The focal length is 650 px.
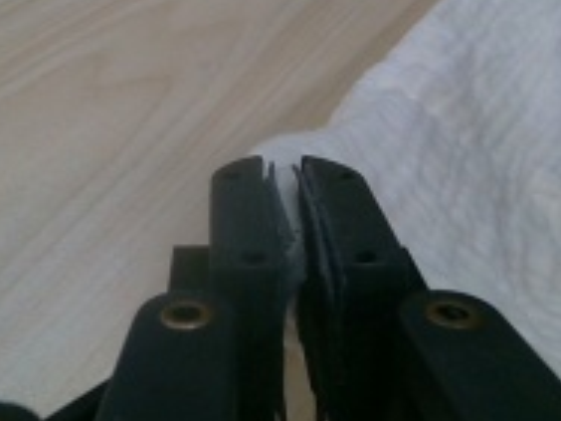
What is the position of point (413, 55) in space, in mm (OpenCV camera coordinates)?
(46, -55, 230)

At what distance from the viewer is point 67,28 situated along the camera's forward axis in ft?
0.667

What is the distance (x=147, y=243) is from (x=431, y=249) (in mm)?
80

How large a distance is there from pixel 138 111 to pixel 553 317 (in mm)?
136

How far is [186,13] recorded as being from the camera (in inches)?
8.84

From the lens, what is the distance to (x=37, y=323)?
0.506 feet

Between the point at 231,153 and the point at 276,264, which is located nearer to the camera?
the point at 276,264

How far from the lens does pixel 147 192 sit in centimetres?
18.3

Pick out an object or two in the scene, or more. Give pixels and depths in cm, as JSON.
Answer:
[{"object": "cloth", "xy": [556, 183], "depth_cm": 21.6}]

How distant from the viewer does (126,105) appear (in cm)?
19.6

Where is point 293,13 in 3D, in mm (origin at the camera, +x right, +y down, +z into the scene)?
(5, -75, 243)

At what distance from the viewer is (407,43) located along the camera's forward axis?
0.777 feet

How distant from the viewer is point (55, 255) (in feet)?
0.538

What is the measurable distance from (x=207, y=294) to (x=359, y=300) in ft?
0.058

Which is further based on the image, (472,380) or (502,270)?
(502,270)

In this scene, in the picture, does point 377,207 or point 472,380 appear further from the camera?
point 377,207

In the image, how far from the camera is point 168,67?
0.686 feet

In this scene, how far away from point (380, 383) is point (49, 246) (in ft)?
0.367
